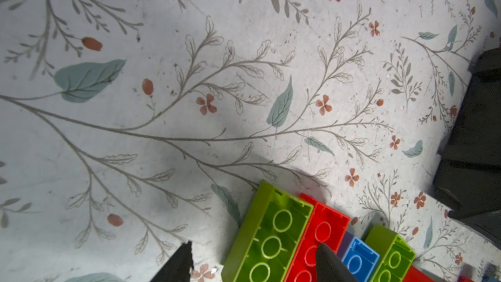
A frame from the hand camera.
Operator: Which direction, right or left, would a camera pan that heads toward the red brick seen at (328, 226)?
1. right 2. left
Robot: 1
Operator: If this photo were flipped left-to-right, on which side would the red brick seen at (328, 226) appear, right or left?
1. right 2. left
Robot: 2
